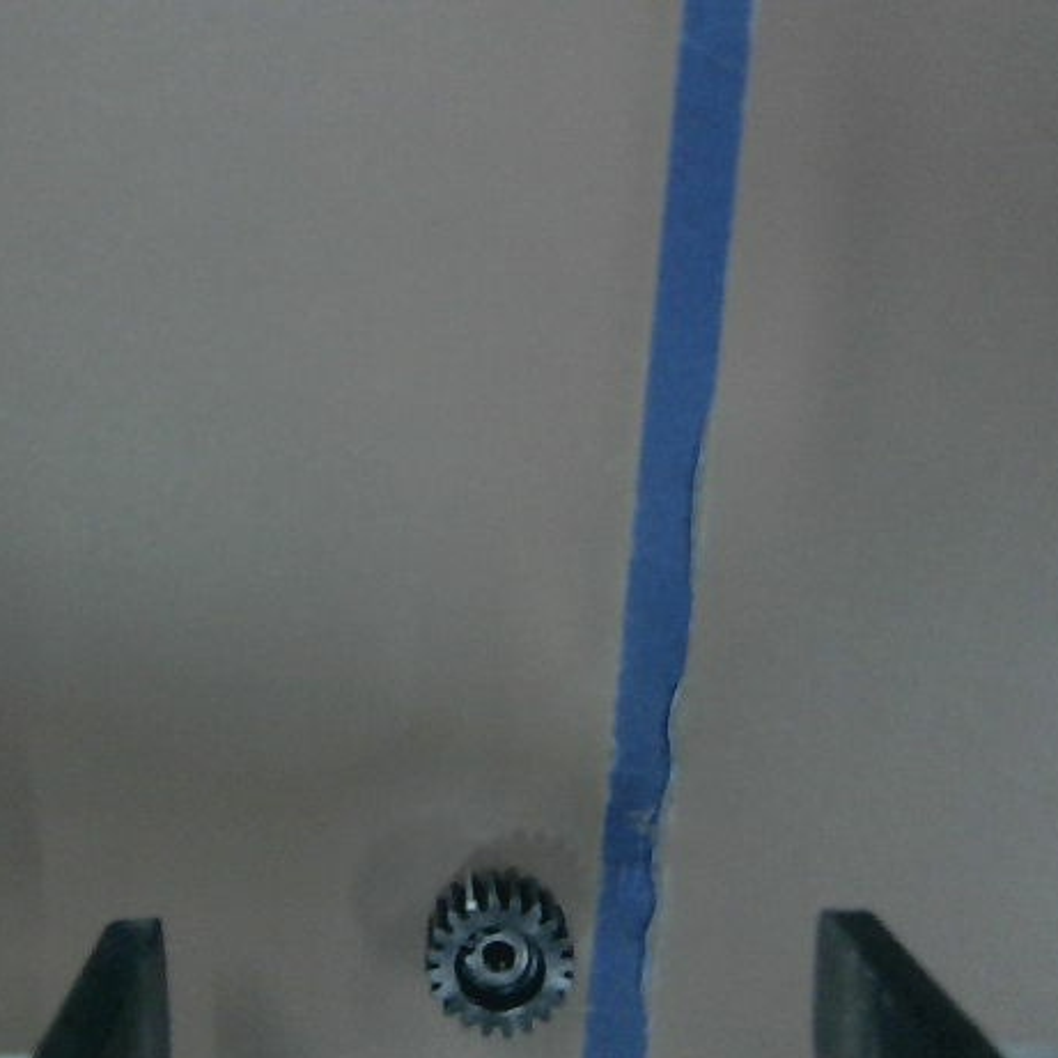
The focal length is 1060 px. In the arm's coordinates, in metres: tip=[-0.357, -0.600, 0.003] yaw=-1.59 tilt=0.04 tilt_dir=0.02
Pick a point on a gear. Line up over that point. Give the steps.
Gear: pixel (499, 951)
Spot straight below the gripper: (482, 932)
Error right in the image ≈ 0.003 m
Error up in the image ≈ -0.003 m
Image right, in the arm's axes = (cos(yaw), sin(yaw)) = (cos(-1.59), sin(-1.59)) = (-0.019, -1.000)
Image up, in the arm's axes = (-sin(yaw), cos(yaw)) = (1.000, -0.019)
Move = error right · image right + error up · image up = 0.003 · (-0.019, -1.000) + (-0.003) · (1.000, -0.019) = (-0.003, -0.003) m
New position = tip + move = (-0.357, -0.600) + (-0.003, -0.003) = (-0.360, -0.603) m
Length of the move = √((-0.003)² + (-0.003)²) = 0.004 m
Lined up before moving (within 0.02 m)? 0.004 < 0.02, so yes
